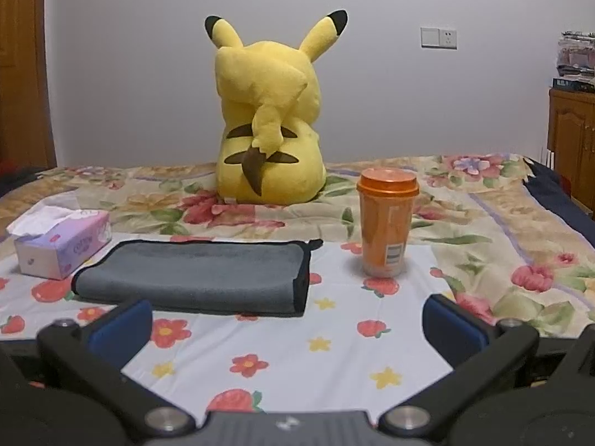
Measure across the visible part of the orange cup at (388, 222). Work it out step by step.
Real size ≈ 6.5 cm
Endpoints: (360, 222), (410, 222)
Size in pixels = 410 - 360 = 50 px
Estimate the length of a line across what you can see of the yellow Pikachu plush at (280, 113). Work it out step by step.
Real size ≈ 35.5 cm
Endpoints: (277, 42), (284, 204)
Size in pixels = √((284 - 277)² + (204 - 42)²) = 162 px
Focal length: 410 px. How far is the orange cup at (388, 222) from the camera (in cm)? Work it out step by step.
Distance from the camera = focal length × real size / size in pixels = 410 × 6.5 / 50 = 53.3 cm
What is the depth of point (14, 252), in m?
0.622
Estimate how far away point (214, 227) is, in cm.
76.4
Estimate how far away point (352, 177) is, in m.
1.047
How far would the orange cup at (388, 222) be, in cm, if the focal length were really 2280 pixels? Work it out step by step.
Distance from the camera = focal length × real size / size in pixels = 2280 × 6.5 / 50 = 296.4 cm
